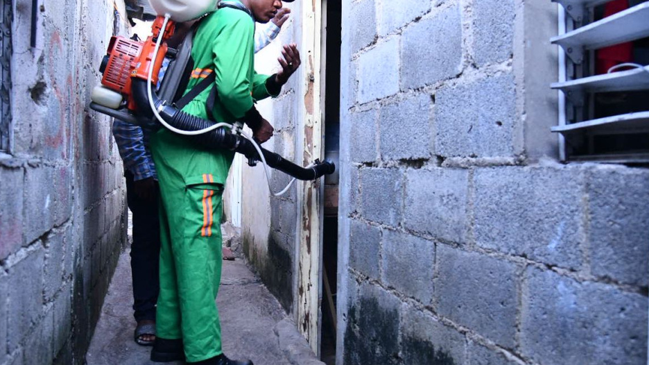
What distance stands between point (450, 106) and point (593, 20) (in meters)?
0.50

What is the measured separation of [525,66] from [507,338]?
0.75 meters

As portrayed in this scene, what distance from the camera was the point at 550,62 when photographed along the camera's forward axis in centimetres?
154

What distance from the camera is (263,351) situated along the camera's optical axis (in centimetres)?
320

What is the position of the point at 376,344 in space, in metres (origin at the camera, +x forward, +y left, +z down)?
(2.40, -0.22, 0.68)

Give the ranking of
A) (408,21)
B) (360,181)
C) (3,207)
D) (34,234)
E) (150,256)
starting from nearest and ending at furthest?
1. (3,207)
2. (34,234)
3. (408,21)
4. (360,181)
5. (150,256)

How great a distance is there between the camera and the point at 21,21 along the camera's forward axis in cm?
159

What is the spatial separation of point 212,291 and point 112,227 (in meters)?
2.16

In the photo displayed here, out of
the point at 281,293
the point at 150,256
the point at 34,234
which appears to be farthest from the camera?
the point at 281,293

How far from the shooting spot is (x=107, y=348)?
2994 mm

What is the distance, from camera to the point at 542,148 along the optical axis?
153cm

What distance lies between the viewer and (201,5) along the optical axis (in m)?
2.47

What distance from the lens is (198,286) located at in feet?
8.49

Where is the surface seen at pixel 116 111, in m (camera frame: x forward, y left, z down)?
(2.57, 0.99, -0.34)

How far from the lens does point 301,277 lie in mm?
3480

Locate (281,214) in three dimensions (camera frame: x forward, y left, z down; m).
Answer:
(4.09, 0.32, 0.23)

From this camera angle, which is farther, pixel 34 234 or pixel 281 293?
pixel 281 293

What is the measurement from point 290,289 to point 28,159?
2372 mm

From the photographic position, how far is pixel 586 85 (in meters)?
1.43

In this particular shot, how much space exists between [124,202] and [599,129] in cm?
546

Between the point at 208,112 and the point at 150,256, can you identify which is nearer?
the point at 208,112

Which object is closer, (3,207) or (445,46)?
(3,207)

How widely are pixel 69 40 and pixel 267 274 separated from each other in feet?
8.86
